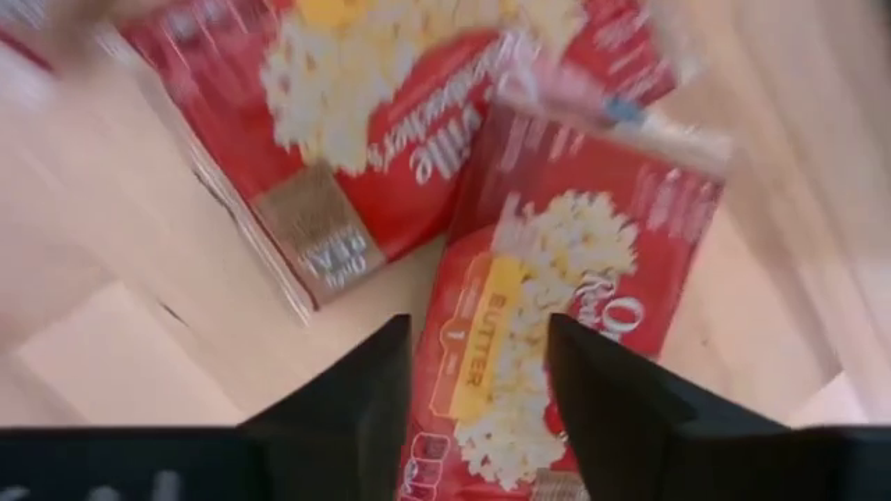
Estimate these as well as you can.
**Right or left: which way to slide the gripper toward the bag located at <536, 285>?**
Right

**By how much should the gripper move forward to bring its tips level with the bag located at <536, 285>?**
About 5.2 cm

